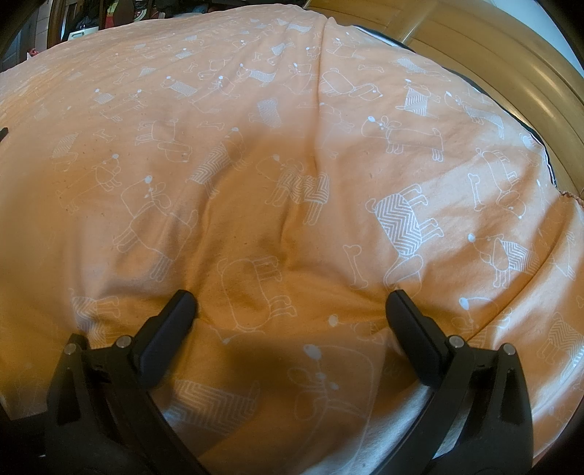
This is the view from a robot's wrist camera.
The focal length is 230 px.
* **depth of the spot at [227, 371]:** 3in.
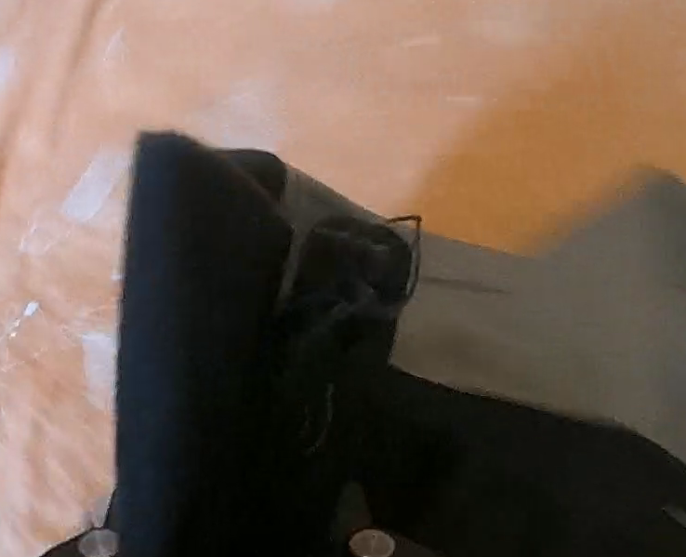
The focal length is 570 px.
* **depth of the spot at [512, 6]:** 9in.
